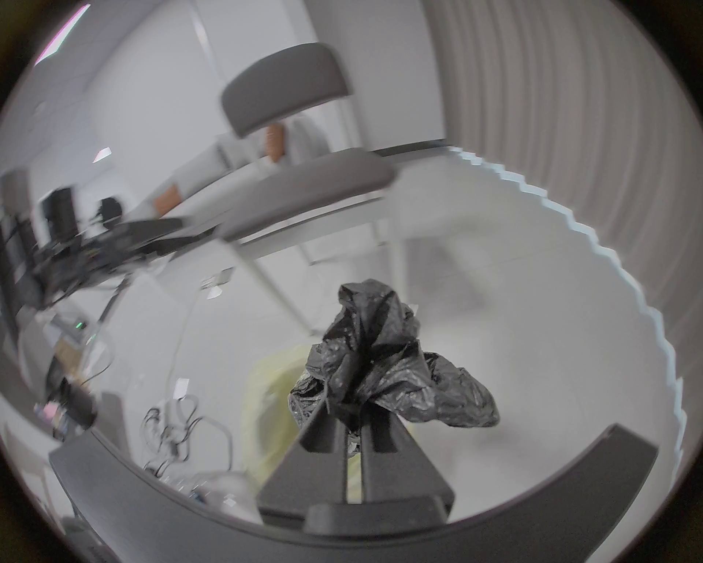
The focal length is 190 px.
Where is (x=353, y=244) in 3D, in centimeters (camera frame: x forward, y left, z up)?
(91.8, -0.8, 18.5)

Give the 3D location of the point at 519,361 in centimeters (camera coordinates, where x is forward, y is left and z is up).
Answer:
(39.6, -47.1, -22.0)

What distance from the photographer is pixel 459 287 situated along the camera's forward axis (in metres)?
0.61

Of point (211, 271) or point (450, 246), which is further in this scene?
point (211, 271)

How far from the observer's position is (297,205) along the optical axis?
0.30 m

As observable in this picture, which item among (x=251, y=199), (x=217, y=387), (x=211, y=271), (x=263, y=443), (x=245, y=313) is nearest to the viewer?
(x=263, y=443)

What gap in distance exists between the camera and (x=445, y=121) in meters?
1.50

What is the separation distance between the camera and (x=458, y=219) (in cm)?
85.1

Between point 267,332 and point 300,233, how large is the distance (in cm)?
50.1

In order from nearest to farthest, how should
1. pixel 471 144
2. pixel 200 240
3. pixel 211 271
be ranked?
pixel 211 271 → pixel 471 144 → pixel 200 240

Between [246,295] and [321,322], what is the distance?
0.47m

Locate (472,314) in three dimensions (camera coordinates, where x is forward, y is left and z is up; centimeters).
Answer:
(53.3, -38.1, -10.1)

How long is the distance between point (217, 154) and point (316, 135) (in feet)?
3.20

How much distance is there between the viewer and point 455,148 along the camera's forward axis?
159.2cm

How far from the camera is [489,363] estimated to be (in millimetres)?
426

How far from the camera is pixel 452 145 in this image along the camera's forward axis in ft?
5.26

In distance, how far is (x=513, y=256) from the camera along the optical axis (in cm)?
61.8

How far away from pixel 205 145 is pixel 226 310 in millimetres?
1746

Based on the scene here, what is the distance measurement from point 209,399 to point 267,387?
535mm

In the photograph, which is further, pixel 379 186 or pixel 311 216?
pixel 311 216

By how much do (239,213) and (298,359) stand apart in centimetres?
32.2

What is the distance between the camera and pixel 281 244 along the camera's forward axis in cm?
37.5

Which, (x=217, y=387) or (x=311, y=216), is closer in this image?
(x=311, y=216)
